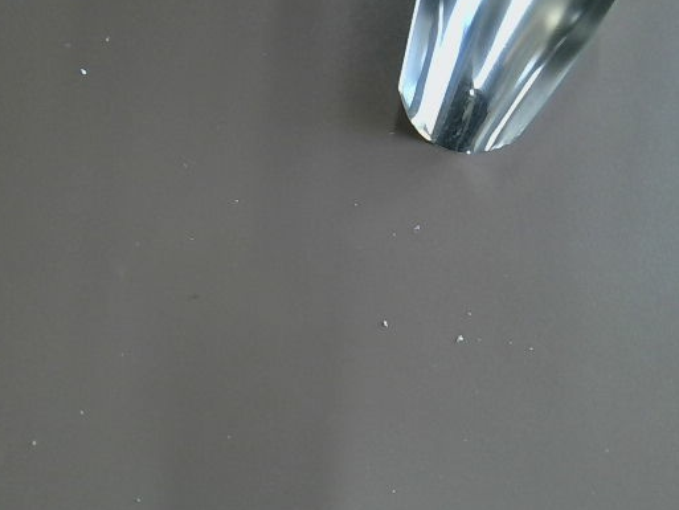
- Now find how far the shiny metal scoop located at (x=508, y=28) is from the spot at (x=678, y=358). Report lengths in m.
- 0.191 metres.
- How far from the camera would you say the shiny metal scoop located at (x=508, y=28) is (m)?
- 0.314 metres.
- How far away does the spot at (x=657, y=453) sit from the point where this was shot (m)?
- 0.318 metres.
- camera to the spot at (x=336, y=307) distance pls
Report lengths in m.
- 0.333 metres.
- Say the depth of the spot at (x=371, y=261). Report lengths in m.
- 0.333 metres.
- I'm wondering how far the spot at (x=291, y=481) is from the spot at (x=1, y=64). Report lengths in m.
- 0.291 metres.
